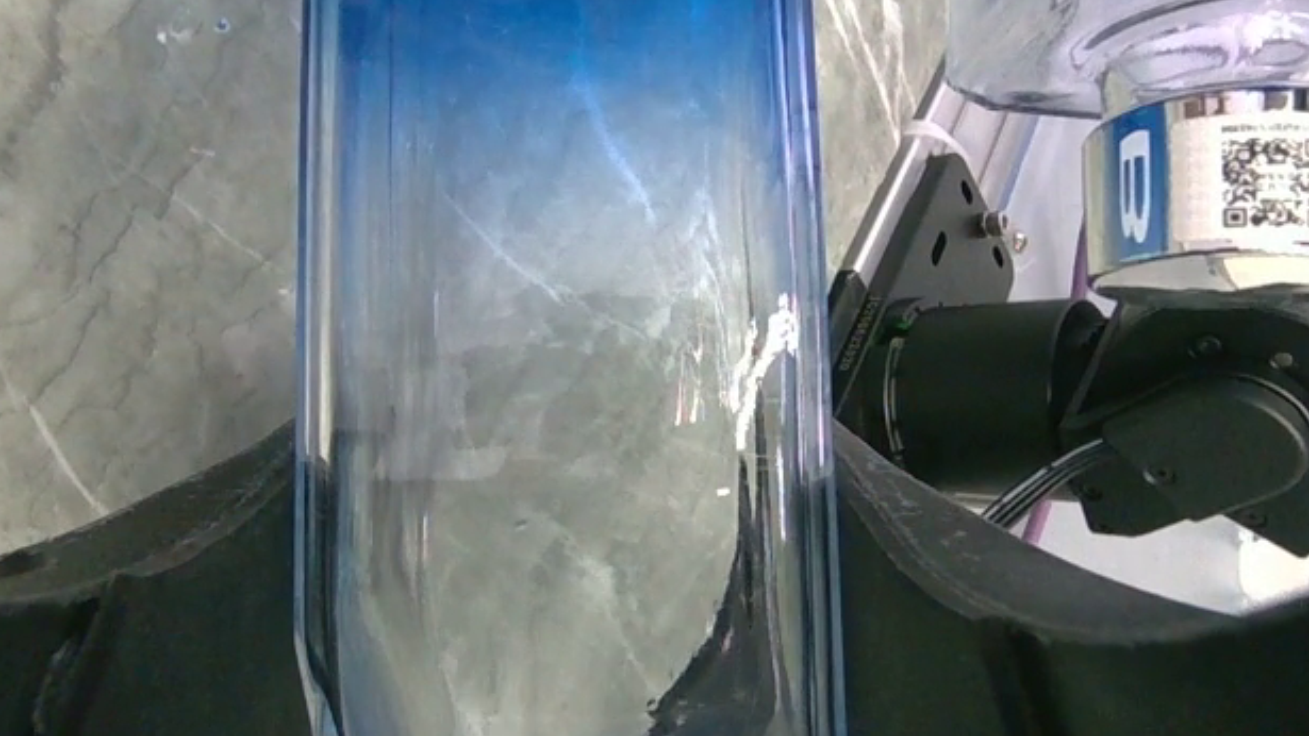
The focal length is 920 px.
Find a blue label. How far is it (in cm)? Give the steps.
Location: (1133, 164)
Opposite edges: (1128, 114), (1131, 258)
Size in pixels = sqrt((1131 - 1128)^2 + (258 - 114)^2) = 144 px
Physical size: about 2.0 cm
Depth = focal length * physical size / size in pixels = 920 * 2.0 / 144 = 12.8 cm
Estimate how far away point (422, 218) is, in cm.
10.1
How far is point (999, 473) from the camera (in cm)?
27.2
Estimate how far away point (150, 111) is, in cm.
16.1
